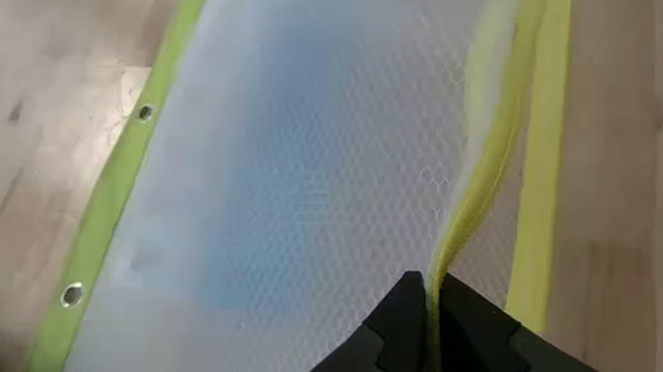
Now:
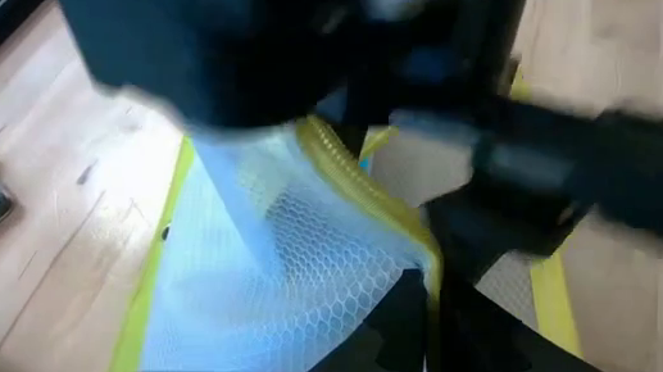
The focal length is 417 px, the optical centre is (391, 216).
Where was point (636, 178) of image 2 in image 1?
moved
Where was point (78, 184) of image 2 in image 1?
[11, 120]
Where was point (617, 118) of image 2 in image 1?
moved
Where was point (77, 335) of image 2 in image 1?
[42, 280]
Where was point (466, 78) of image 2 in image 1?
moved
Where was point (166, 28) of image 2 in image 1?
moved
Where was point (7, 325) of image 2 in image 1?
out of view
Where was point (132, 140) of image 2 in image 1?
[64, 67]
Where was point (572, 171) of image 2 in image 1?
moved
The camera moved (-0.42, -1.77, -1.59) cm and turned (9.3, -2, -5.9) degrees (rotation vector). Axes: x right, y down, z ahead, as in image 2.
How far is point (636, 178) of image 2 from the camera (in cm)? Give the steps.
Same point in image 1: it moved, so can't triangulate
Estimated depth ≈ 7.2 cm
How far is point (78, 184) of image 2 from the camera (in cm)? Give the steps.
Same point in image 1: (11, 120)
Lens distortion: small
With the camera's turn undone = (11, 120) rotated by (-9.3, 2, 5.9) degrees = (55, 156)
Parallax in y = 156 − 184 = -28 px
Pixels from centre = 156 − 216 = -60 px
Depth = (focal length × move down − pixels from centre × move ahead) / parallax = (417 × (-1.77) − (-60) × (-1.59)) / (-28) = (-738.09 − 95.4) / (-28) = -833.49 / (-28) = 29.8 cm
